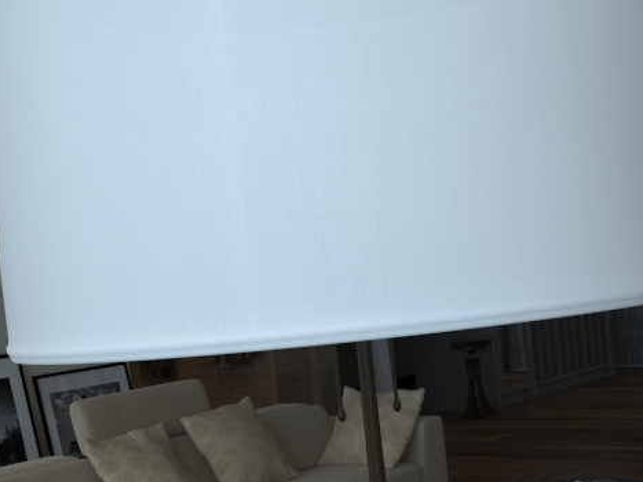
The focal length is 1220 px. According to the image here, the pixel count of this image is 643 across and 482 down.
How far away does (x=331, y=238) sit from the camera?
91cm

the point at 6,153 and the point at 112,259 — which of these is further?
the point at 6,153

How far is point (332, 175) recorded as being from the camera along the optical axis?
91cm

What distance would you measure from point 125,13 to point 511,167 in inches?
12.4

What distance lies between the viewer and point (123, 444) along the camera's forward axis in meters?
5.50

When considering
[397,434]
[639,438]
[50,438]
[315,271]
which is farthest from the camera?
[639,438]

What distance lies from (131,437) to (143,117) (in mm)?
4806

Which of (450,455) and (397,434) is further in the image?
(450,455)

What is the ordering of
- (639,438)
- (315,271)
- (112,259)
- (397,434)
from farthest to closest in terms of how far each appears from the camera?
(639,438) → (397,434) → (112,259) → (315,271)

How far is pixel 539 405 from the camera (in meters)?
11.0

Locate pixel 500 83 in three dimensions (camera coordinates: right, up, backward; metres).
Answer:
(0.14, 0.12, -0.93)

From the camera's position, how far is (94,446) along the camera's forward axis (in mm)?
5379

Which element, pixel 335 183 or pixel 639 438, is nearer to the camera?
pixel 335 183

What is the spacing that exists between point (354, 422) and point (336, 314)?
5.57 meters

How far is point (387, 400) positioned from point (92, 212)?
554cm

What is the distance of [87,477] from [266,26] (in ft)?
15.5

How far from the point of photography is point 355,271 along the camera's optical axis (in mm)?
906

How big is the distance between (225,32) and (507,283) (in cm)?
28

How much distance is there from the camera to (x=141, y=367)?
33.8 ft

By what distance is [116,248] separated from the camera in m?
0.97

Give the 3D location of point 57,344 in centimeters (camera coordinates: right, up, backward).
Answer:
(-22, -9, -102)

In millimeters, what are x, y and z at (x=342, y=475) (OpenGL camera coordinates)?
(103, -1174, -6042)

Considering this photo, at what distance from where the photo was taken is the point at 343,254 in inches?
35.7
